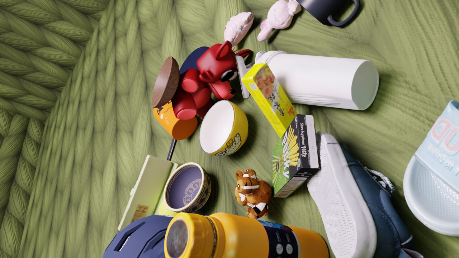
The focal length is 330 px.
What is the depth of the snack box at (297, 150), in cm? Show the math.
Edges: (296, 114), (296, 189)
Actual span ~ 11.6 cm
Span in pixels = 189 - 114 = 75 px
Depth = focal length * actual span / span in pixels = 330 * 11.6 / 75 = 51.0 cm
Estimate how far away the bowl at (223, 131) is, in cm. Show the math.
Edges: (223, 100), (223, 155)
Actual span ~ 11.7 cm
Span in pixels = 155 - 100 = 55 px
Depth = focal length * actual span / span in pixels = 330 * 11.7 / 55 = 70.2 cm
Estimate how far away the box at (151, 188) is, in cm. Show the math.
Edges: (148, 154), (121, 230)
Actual span ~ 19.3 cm
Span in pixels = sqrt((148 - 121)**2 + (230 - 154)**2) = 81 px
Depth = focal length * actual span / span in pixels = 330 * 19.3 / 81 = 78.6 cm
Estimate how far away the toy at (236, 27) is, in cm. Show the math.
Edges: (253, 14), (232, 46)
Actual span ~ 9.5 cm
Span in pixels = sqrt((253 - 232)**2 + (46 - 14)**2) = 38 px
Depth = focal length * actual span / span in pixels = 330 * 9.5 / 38 = 82.5 cm
